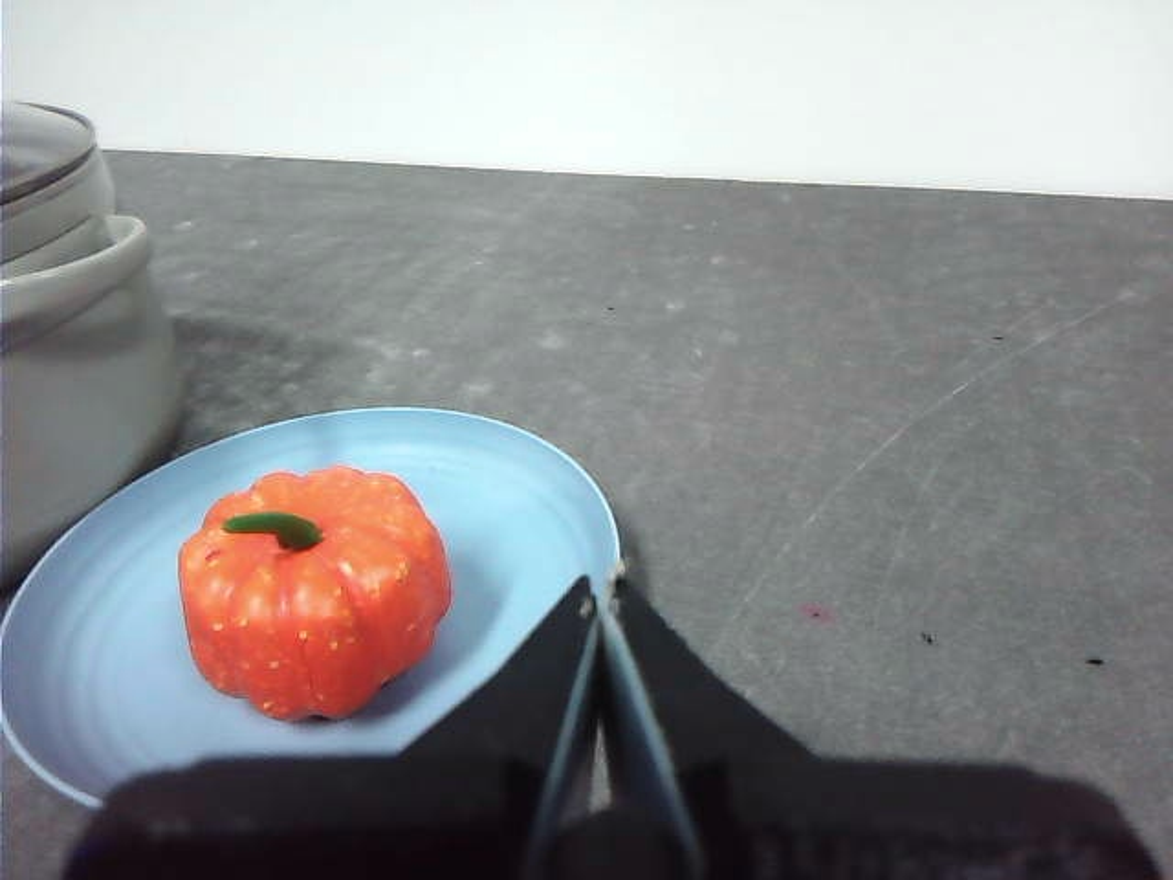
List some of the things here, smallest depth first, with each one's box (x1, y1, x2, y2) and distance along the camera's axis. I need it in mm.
1. orange pumpkin: [180, 466, 451, 720], 231 mm
2. light blue plate: [0, 409, 619, 807], 266 mm
3. gray pot: [0, 103, 180, 588], 293 mm

